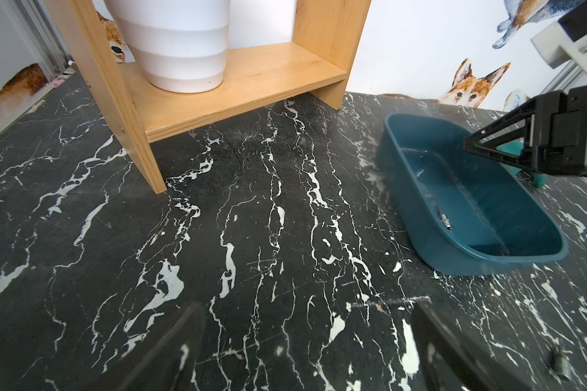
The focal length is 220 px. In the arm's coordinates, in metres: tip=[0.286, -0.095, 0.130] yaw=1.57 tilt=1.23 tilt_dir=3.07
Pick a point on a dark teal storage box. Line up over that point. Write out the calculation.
Dark teal storage box: at (462, 261)
Going straight down, the gripper lands at: (281, 359)
Gap right in the image ≈ 0.172 m
Gap up in the image ≈ 0.074 m
Image right, in the arm's axes = (cos(yaw), sin(yaw)) = (cos(1.57), sin(1.57)) = (0.001, 1.000)
Image up, in the arm's axes = (-sin(yaw), cos(yaw)) = (-1.000, 0.001)
Move = gap right · image right + gap up · image up = 0.172 · (0.001, 1.000) + 0.074 · (-1.000, 0.001) = (-0.074, 0.172) m
Goal = tip + move = (0.286, -0.095) + (-0.074, 0.172) = (0.212, 0.077) m
Length of the move = √((-0.074)² + 0.172²) = 0.187 m
Lined up before moving (within 0.02 m)? 0.187 ≥ 0.02, so no
